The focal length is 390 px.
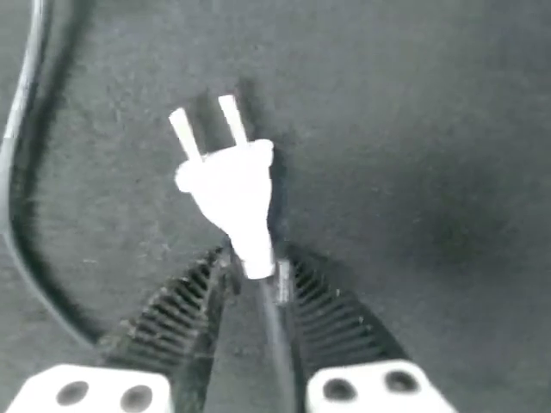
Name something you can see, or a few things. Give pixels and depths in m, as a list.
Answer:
- white plastic two-prong plug (229, 185): 0.098 m

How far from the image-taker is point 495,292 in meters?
0.120

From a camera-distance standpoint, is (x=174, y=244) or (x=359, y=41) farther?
(x=174, y=244)

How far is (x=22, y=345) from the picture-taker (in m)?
0.131

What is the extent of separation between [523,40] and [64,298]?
145mm

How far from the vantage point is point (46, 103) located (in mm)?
98

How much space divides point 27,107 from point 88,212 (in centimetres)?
3.1

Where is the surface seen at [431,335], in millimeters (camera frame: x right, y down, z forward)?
(52, 44, 127)

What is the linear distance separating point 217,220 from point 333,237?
1.35 inches

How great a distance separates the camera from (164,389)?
0.232 feet

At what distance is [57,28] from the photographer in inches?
3.60

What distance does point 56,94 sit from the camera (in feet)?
0.320

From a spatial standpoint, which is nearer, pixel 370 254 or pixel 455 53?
pixel 455 53

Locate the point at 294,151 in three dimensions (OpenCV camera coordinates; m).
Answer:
(0.006, -0.013, 0.103)

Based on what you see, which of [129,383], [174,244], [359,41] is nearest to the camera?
[129,383]

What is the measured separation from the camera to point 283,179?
0.106 meters

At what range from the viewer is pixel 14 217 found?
0.111m
